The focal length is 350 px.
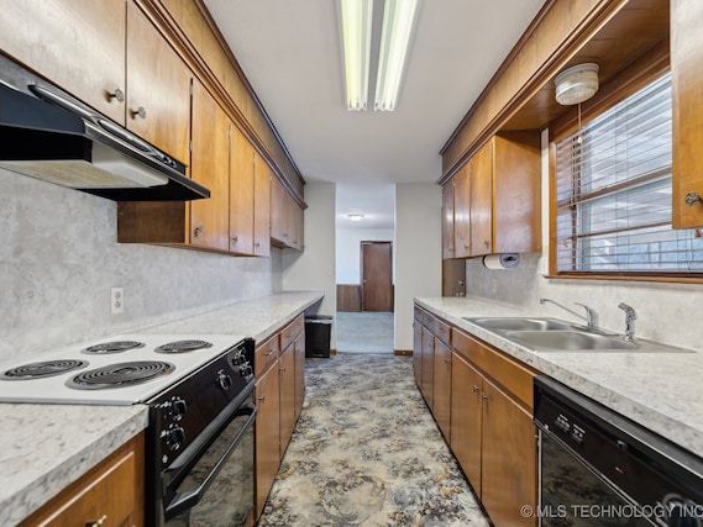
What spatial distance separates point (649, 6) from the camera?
1232 millimetres

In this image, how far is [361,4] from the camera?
1580 millimetres

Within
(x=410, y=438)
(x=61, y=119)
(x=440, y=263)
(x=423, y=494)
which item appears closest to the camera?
(x=61, y=119)

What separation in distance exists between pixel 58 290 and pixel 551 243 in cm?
255

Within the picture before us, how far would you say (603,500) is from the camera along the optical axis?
0.89 metres

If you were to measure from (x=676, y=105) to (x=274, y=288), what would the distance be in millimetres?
4240

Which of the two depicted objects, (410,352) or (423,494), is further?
(410,352)

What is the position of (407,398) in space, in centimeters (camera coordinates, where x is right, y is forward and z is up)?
(52, 333, -127)

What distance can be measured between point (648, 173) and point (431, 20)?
123cm

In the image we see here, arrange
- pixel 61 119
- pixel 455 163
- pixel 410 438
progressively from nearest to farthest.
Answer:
pixel 61 119 < pixel 410 438 < pixel 455 163

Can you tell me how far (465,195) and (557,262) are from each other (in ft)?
3.51

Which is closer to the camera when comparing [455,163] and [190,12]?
[190,12]

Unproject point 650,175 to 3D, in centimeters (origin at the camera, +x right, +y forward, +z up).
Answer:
(131, 155, 38)

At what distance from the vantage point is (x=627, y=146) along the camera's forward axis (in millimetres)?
1690

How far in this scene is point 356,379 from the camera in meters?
3.88

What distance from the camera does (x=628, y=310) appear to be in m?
1.46

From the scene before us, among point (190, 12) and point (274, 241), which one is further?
point (274, 241)

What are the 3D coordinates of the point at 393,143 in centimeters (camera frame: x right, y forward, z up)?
(41, 341, 116)

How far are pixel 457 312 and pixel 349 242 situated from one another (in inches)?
306

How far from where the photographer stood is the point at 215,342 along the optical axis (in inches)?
56.3

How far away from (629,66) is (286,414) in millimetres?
2590

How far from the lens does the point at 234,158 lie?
2179mm

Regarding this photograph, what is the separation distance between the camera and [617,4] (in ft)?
4.12
